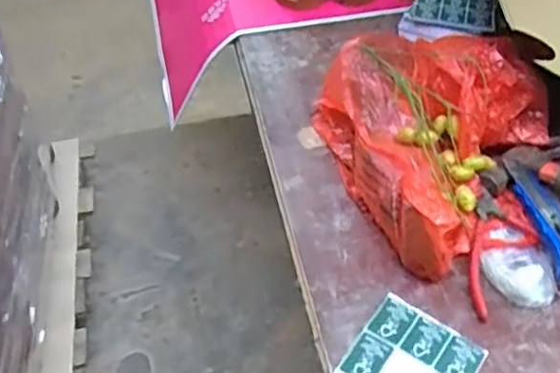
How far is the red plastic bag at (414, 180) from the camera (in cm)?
71.8
